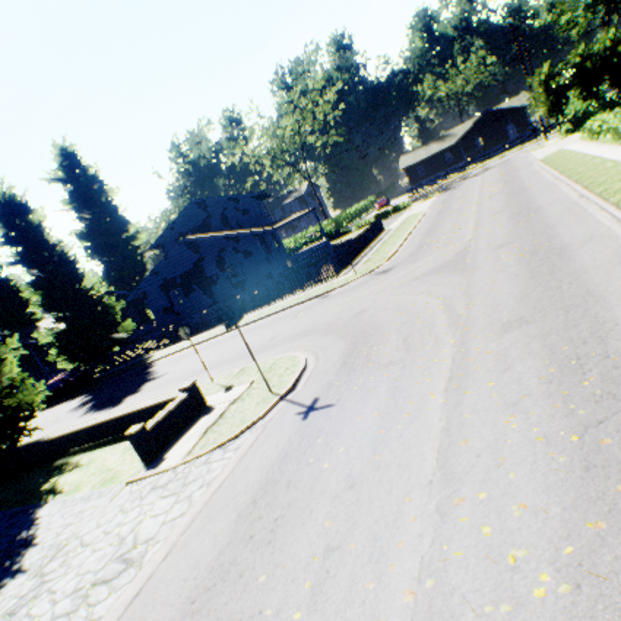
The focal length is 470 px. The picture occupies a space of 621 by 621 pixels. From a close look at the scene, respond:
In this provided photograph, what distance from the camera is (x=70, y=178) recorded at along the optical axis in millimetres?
59317

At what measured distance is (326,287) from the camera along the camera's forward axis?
26114 millimetres

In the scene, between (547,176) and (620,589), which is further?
(547,176)

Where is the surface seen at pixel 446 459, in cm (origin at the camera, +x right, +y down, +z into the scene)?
(191, 212, 651)

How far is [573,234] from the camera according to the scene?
571 inches

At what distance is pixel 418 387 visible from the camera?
9.09 m

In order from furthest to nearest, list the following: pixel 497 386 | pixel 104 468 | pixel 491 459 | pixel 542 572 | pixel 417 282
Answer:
pixel 417 282, pixel 104 468, pixel 497 386, pixel 491 459, pixel 542 572

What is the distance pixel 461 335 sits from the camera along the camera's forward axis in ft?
35.2

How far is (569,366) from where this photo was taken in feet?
24.6

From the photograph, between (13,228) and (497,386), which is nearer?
(497,386)

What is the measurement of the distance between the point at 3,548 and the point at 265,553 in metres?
8.54

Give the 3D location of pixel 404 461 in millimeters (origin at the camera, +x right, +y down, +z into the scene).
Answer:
(1399, 2283, 6920)

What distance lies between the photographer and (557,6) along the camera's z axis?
57.3 metres

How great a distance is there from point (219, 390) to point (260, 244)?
79.0 feet

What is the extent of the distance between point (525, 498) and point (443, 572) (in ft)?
4.24

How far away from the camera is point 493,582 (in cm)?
434

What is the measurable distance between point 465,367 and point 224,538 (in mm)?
5381

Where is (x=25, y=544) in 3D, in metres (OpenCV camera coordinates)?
(-6.70, 5.50, 10.38)

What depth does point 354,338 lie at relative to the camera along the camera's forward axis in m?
14.4

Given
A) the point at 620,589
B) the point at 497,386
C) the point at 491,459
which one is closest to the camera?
the point at 620,589

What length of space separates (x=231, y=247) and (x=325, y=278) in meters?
11.1

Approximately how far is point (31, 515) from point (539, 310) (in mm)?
13851

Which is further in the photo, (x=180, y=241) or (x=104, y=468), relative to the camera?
(x=180, y=241)
